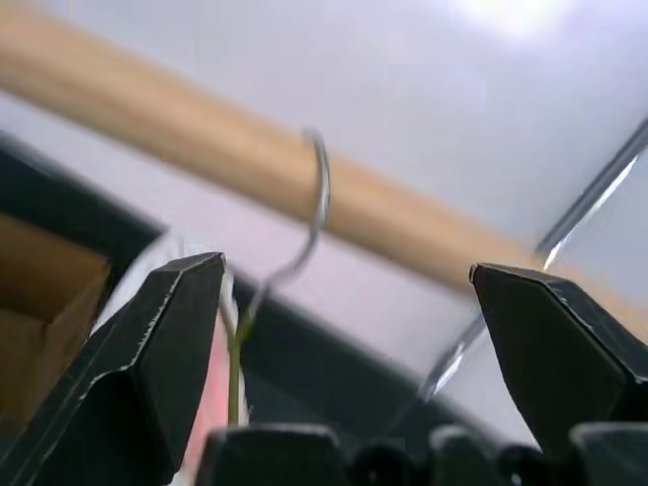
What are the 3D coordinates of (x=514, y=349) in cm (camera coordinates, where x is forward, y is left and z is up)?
(8.5, -4.2, -2.3)

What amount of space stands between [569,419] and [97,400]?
0.075 m

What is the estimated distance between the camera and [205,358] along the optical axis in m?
0.089

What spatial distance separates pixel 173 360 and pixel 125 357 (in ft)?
0.039

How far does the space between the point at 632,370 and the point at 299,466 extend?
51 mm

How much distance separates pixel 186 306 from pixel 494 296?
0.069 meters

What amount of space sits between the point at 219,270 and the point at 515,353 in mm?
71

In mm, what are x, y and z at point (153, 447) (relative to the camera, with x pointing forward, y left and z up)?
(67, 27, -35)

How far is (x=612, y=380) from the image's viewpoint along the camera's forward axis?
0.061 m

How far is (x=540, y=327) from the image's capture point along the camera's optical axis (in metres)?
0.076

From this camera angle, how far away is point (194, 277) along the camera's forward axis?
0.271 feet

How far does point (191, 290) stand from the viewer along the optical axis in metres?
0.080

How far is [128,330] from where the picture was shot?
64 millimetres

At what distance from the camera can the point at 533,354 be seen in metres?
0.078

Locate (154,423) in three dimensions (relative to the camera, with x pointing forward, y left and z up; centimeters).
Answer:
(6.4, 2.6, -2.9)

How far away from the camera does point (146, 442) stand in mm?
65

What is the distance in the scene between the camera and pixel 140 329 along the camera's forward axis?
64 millimetres
